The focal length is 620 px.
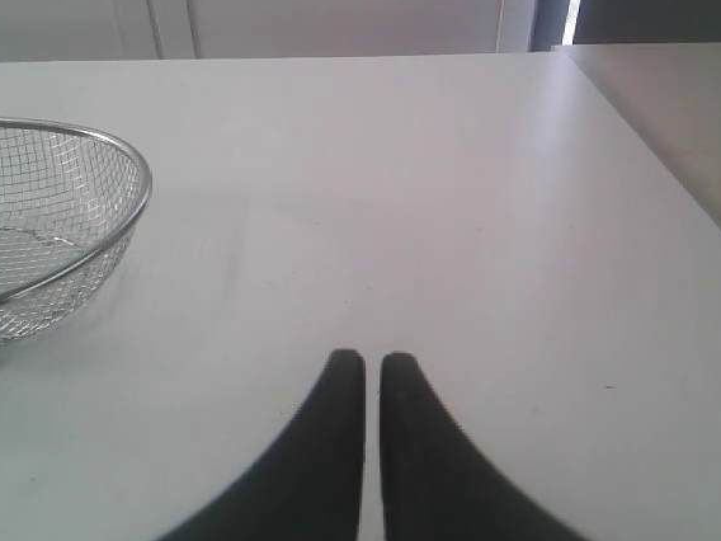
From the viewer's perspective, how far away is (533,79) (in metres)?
0.632

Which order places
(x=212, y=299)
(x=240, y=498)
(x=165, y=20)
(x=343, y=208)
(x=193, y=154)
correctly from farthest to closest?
(x=165, y=20)
(x=193, y=154)
(x=343, y=208)
(x=212, y=299)
(x=240, y=498)

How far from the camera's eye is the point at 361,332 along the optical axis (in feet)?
1.163

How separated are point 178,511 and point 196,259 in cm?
17.6

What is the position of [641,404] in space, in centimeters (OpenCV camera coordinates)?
(13.7, 6.5, 31.0)

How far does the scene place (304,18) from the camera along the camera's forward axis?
1.020 metres

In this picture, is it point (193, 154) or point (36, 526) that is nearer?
point (36, 526)

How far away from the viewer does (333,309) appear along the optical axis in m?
0.369

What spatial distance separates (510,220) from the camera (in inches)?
17.14

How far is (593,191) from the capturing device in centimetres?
46.2

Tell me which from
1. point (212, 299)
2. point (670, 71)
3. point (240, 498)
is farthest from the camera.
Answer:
point (670, 71)

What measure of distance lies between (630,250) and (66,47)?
39.85 inches

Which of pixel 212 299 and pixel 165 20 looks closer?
pixel 212 299

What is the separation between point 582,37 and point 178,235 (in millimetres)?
783

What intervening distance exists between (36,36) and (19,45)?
0.037m

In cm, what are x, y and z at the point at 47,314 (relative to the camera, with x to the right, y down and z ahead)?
(-16.7, 2.3, 34.2)

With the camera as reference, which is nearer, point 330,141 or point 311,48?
point 330,141

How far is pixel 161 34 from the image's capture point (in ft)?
3.427

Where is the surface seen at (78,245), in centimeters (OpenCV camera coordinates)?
(-18.4, -1.7, 41.5)

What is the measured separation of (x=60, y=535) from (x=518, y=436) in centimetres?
20.1

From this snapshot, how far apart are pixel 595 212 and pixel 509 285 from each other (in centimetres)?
10.7

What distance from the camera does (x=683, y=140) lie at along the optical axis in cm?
55.2

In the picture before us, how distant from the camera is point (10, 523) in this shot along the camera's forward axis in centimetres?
27.2
